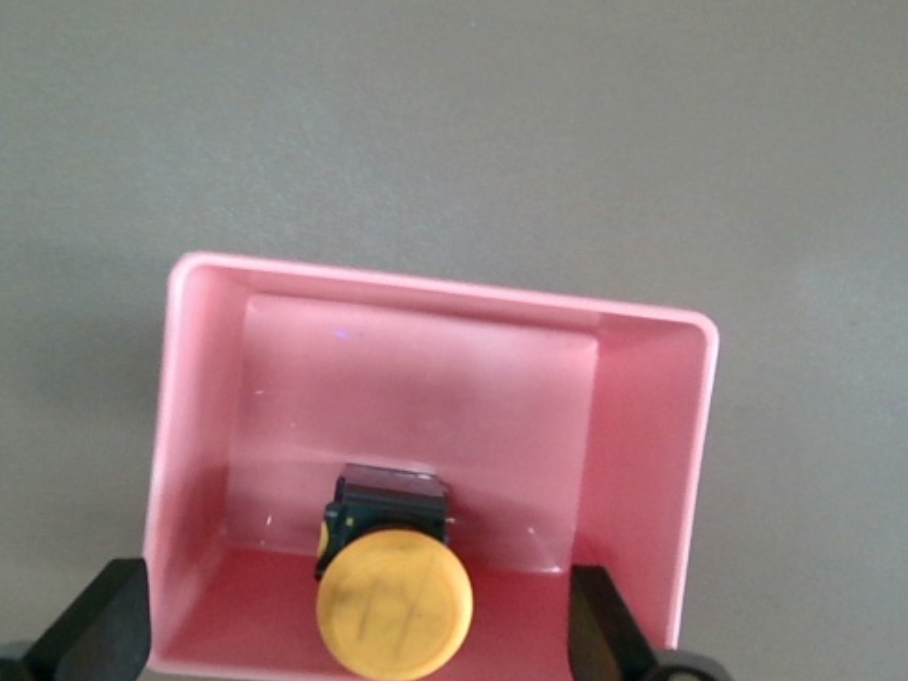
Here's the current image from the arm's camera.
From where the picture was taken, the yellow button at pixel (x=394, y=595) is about 0.174 meters away.
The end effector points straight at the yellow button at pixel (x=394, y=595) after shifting 0.006 meters to the right and 0.008 meters down.
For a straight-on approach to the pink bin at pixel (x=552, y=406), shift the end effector 0.062 meters to the right and 0.018 meters up.
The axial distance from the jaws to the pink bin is 0.095 meters.
